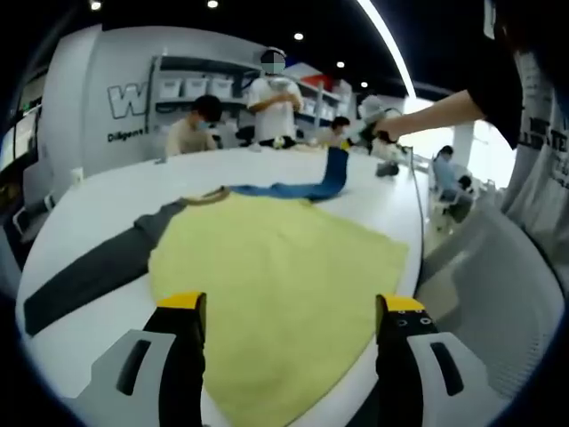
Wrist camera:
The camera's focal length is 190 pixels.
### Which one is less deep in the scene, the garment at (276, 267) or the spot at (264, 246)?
the garment at (276, 267)

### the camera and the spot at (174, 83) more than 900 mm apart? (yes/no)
yes

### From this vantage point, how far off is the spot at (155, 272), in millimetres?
I'd say 194 mm.

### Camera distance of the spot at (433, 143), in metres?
The camera is 3.621 m from the spot at (433, 143).

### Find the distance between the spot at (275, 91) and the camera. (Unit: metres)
1.461 m from the camera.

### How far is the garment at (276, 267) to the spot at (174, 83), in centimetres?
Roughly 234.7 cm.

